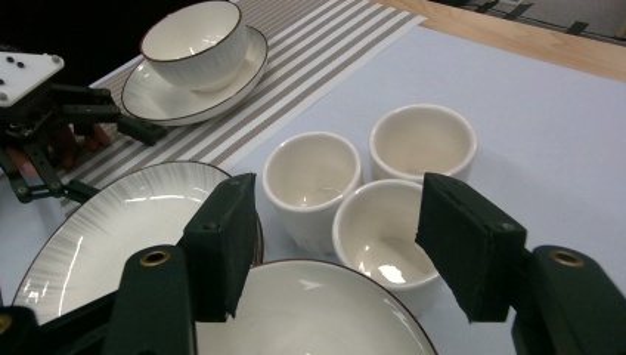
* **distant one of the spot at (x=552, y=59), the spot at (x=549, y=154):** spot at (x=552, y=59)
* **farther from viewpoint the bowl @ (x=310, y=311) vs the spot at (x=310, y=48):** spot at (x=310, y=48)
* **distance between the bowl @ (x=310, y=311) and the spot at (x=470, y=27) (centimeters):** 40.3
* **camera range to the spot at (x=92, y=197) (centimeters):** 26.7
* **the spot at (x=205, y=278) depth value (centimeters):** 7.1
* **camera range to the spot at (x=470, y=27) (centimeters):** 39.9
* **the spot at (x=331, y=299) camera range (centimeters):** 15.0
